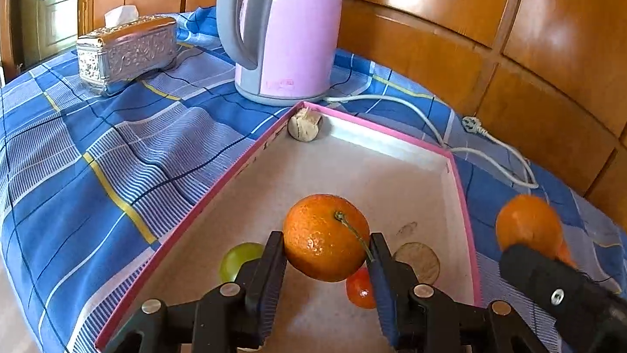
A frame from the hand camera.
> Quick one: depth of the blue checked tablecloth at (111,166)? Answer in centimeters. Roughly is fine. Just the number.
19
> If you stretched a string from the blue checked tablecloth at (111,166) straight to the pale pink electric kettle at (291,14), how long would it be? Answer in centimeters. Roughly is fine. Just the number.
25
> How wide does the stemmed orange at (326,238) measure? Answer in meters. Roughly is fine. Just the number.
0.04
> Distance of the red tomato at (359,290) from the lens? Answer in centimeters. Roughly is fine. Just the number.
14
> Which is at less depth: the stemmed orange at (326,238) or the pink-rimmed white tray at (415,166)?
stemmed orange
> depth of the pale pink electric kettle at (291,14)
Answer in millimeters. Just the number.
273
